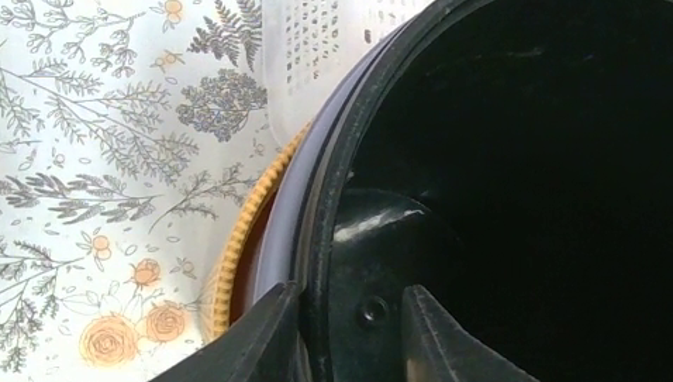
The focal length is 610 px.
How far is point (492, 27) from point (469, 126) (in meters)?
0.072

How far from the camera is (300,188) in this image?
0.176 meters

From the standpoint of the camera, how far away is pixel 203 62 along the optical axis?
0.489m

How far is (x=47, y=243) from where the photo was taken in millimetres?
433

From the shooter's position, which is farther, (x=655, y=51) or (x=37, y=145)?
(x=37, y=145)

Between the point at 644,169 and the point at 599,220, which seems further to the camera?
the point at 599,220

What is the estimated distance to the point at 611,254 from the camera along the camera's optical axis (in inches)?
11.62

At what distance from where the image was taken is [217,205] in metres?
0.474

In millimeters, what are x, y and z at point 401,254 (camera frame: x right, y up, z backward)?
(37, -36, -339)

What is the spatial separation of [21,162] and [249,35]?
0.198m

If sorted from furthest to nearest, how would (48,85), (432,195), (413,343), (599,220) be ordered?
1. (48,85)
2. (432,195)
3. (599,220)
4. (413,343)

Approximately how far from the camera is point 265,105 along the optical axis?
49.9 cm

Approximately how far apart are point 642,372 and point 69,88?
0.417 meters

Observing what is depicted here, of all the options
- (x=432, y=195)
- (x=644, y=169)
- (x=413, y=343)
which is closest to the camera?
(x=413, y=343)

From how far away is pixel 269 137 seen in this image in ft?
1.625

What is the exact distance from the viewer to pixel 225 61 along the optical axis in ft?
1.622

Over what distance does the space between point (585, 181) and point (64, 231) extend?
1.146 ft

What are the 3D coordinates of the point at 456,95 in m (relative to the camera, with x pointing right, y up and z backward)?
(0.053, 0.042, -0.265)

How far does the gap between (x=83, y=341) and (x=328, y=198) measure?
1.125ft

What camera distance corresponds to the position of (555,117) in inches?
10.74

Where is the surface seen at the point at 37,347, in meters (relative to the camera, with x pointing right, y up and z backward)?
(-0.206, -0.108, -0.419)

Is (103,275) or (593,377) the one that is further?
(103,275)

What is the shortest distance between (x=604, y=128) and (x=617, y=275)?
76mm
